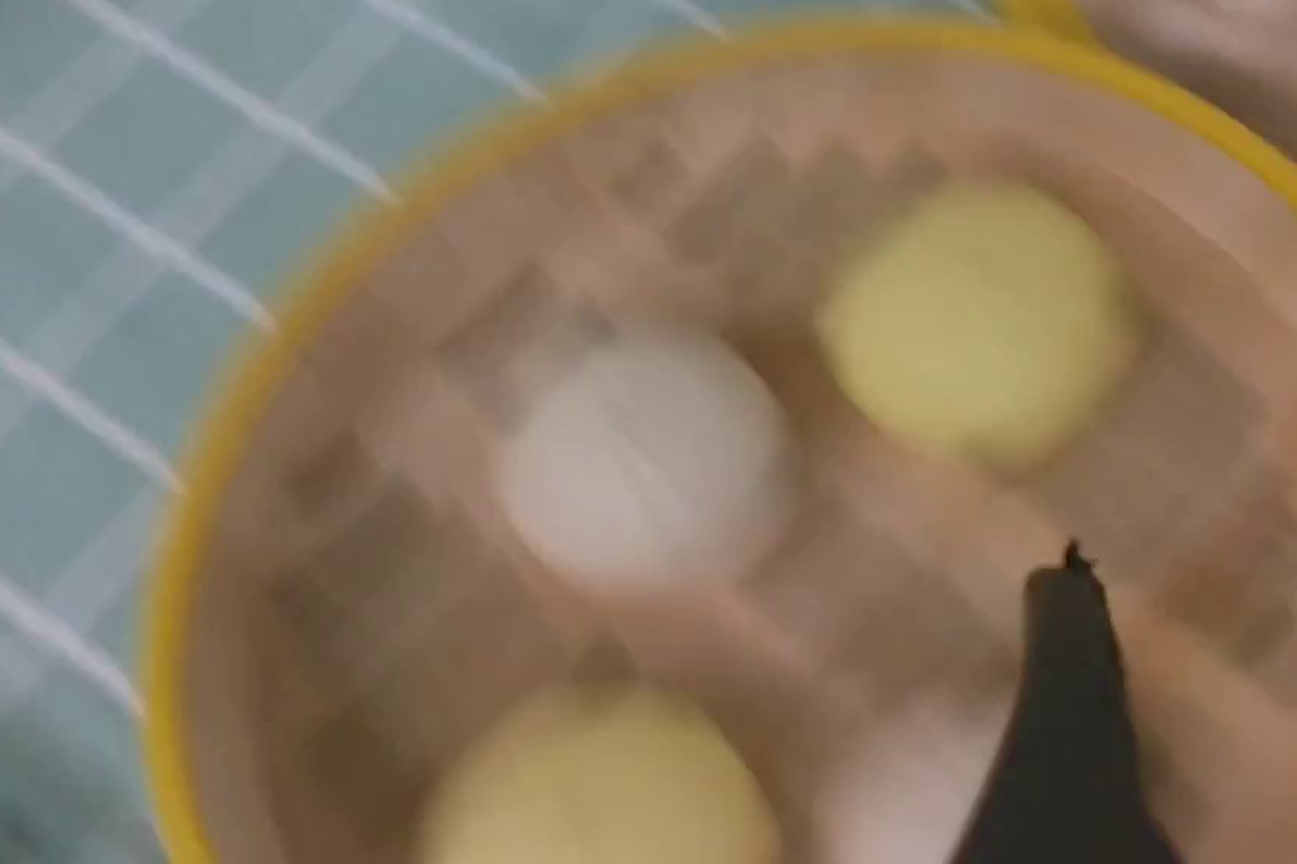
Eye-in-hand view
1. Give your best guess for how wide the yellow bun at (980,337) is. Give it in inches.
It measures about 2 in.
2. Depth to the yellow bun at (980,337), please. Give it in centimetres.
Estimated at 28 cm.
